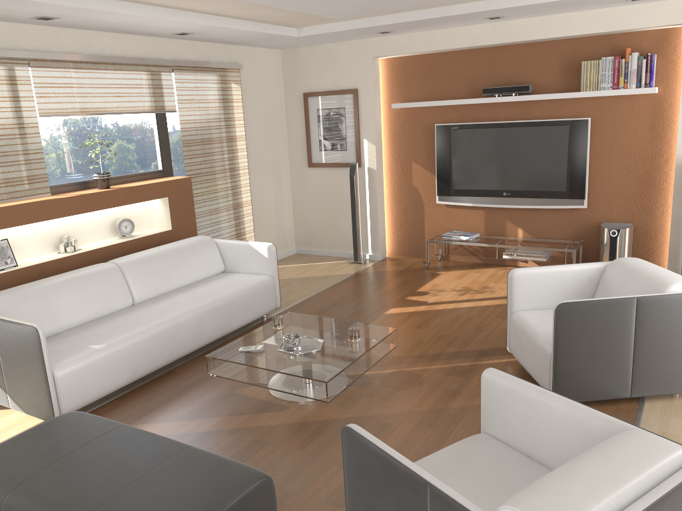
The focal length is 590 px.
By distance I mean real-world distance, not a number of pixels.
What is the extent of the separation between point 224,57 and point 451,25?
238 centimetres

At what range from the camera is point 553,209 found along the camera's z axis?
6138mm

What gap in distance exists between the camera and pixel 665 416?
10.7 feet

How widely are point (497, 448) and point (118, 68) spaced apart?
4.46 metres

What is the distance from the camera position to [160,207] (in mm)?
5704

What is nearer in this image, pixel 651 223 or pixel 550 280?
pixel 550 280

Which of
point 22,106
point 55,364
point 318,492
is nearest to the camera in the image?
point 318,492

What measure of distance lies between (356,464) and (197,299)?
2814 millimetres

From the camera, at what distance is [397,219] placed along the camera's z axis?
7.09 meters

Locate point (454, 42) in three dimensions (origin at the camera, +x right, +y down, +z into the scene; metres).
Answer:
(1.16, -2.17, 6.01)

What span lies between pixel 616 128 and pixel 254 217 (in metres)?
3.93

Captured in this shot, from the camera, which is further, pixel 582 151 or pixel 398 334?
pixel 582 151

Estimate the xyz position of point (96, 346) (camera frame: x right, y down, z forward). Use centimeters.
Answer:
(-154, 58, 373)

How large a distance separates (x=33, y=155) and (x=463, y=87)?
4.21 metres

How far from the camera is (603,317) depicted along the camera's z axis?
3258mm

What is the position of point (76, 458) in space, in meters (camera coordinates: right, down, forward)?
(-1.14, 0.87, 2.54)

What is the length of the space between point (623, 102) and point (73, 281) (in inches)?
199

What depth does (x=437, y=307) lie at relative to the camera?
5.28 metres

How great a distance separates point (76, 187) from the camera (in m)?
5.12

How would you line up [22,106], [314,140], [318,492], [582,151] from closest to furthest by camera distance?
[318,492]
[22,106]
[582,151]
[314,140]

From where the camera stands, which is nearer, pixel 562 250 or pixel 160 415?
pixel 160 415

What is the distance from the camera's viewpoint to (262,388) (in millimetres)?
3880

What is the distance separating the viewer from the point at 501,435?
8.02 ft
